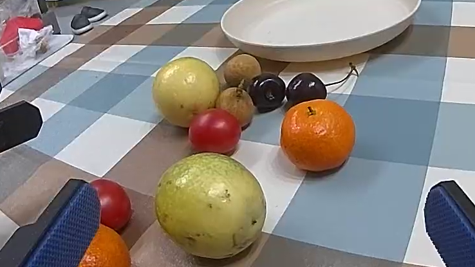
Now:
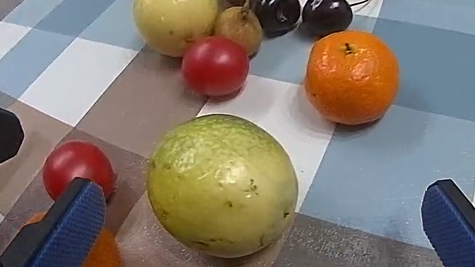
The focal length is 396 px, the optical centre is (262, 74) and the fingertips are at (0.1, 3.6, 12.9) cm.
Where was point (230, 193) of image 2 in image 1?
[211, 198]
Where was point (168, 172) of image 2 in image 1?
[169, 186]
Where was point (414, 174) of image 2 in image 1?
[366, 205]
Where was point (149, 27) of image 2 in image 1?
[163, 102]
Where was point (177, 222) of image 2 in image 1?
[173, 222]
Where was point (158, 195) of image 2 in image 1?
[161, 204]
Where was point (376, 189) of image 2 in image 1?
[335, 216]
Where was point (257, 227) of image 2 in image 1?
[230, 226]
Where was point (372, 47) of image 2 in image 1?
[331, 110]
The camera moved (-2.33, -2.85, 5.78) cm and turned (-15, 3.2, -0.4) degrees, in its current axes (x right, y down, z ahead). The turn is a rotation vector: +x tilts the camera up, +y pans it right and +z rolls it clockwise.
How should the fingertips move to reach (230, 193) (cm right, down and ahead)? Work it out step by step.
Same point in image 1: (211, 198)
Lens distortion: small
Corrected for the turn = (211, 198) rotated by (15, -3.2, 0.4) degrees = (191, 91)
Shift in y = 91 - 193 = -102 px
Pixels from centre = 91 - 74 = 17 px
Depth = (focal length · move down - pixels from centre · move ahead) / shift = (396 · (-2.85) - 17 · 5.78) / (-102) = (-1128.6 - 98.26) / (-102) = -1226.86 / (-102) = 12.0 cm
Right of the camera = (x - centre x) · depth / focal length = (230 - 262) · 12.0 / 396 = -1.0 cm
Down from the camera = (y - centre y) · depth / focal length = (193 - 74) · 12.0 / 396 = 3.6 cm
From the fingertips = (right, down, depth) - fingertips = (-1.0, 3.6, 12.0) - (0.1, 3.6, 12.9) = (-1.1, 0.0, -0.9) cm
Between the fingers? yes
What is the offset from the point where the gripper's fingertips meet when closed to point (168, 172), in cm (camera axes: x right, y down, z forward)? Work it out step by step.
Same point in image 1: (169, 186)
Lens distortion: small
Corrected for the turn = (169, 186) rotated by (15, -3.2, 0.4) degrees = (149, 80)
Shift in y = 80 - 172 = -92 px
Pixels from centre = 80 - 74 = 6 px
Depth = (focal length · move down - pixels from centre · move ahead) / shift = (396 · (-2.85) - 6 · 5.78) / (-92) = (-1128.6 - 34.68) / (-92) = -1163.28 / (-92) = 12.6 cm
Right of the camera = (x - centre x) · depth / focal length = (168 - 262) · 12.6 / 396 = -3.0 cm
Down from the camera = (y - centre y) · depth / focal length = (172 - 74) · 12.6 / 396 = 3.1 cm
From the fingertips = (right, down, depth) - fingertips = (-3.0, 3.1, 12.6) - (0.1, 3.6, 12.9) = (-3.1, -0.5, -0.3) cm
Between the fingers? maybe
